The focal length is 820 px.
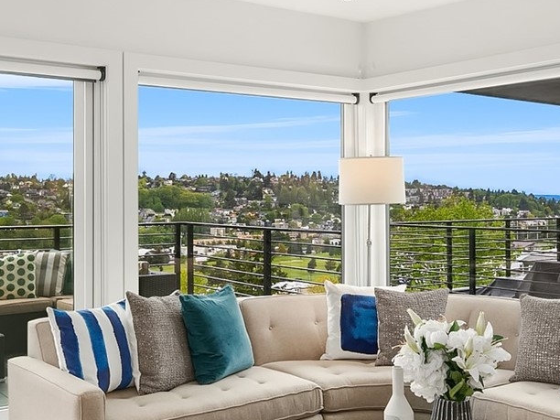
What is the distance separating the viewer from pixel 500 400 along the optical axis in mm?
3740

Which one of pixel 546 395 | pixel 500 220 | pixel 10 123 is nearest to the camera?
pixel 546 395

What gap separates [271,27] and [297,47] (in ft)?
0.77

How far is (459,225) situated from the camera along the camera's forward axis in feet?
19.4

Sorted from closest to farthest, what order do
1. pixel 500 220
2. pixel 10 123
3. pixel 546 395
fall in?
1. pixel 546 395
2. pixel 10 123
3. pixel 500 220

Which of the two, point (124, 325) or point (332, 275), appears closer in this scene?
point (124, 325)

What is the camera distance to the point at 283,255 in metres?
5.94

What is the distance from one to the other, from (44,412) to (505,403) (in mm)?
2109

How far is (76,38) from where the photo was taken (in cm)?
477

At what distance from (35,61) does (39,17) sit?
233 mm

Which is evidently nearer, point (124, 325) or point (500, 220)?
point (124, 325)

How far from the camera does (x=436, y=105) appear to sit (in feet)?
19.7

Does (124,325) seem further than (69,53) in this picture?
No

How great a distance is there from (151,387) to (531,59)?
2.88m

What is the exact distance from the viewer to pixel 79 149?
192 inches

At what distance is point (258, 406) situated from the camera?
12.5 feet

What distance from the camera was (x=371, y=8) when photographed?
5.55m

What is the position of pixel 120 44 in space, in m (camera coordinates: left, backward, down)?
(0.93, -4.92, -0.94)

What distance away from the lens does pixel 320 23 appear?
579 cm

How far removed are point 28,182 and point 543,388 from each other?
3000 millimetres

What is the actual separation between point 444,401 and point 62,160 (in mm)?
2950

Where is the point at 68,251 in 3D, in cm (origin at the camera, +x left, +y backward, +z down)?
(125, -482, 25)

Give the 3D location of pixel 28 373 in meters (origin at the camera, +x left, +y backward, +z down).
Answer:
(1.16, -3.71, 0.76)
